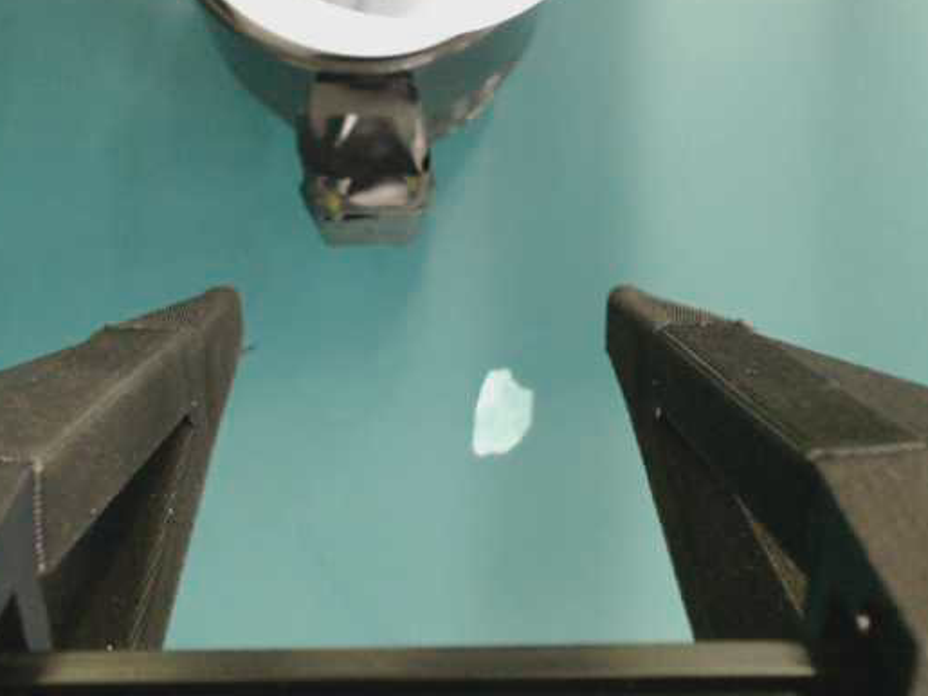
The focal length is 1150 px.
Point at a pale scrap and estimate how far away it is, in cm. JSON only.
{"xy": [501, 413], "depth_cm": 23.9}
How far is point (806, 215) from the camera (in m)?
0.247
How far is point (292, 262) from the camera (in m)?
0.243
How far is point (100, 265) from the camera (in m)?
0.241
